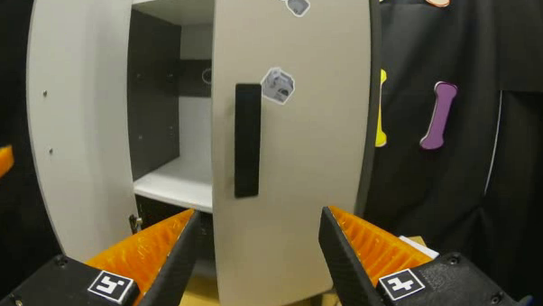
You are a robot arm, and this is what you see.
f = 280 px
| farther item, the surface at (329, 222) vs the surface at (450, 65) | The surface at (450, 65) |
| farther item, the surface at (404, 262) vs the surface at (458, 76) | The surface at (458, 76) |
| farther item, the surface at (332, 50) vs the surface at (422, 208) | The surface at (422, 208) |
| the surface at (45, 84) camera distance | 11.5 inches |
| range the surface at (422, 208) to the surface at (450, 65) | 25.6 inches |
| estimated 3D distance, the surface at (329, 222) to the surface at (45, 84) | 17.0 inches |
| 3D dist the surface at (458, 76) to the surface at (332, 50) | 30.2 inches |
